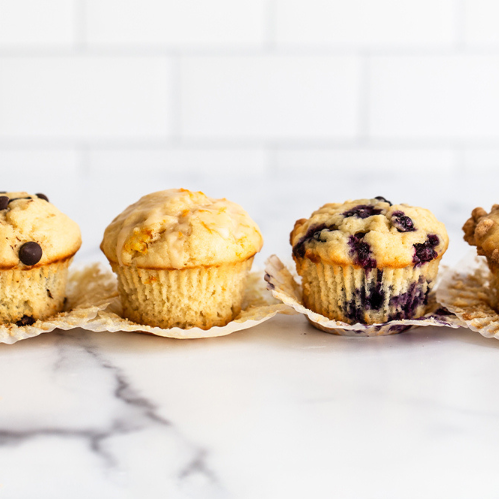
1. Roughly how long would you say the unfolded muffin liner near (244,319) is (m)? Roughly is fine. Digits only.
0.10
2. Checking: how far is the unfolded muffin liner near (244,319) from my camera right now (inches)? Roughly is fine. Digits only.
19
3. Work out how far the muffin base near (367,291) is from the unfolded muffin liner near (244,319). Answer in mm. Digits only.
60
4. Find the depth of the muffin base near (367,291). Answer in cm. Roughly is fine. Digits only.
48
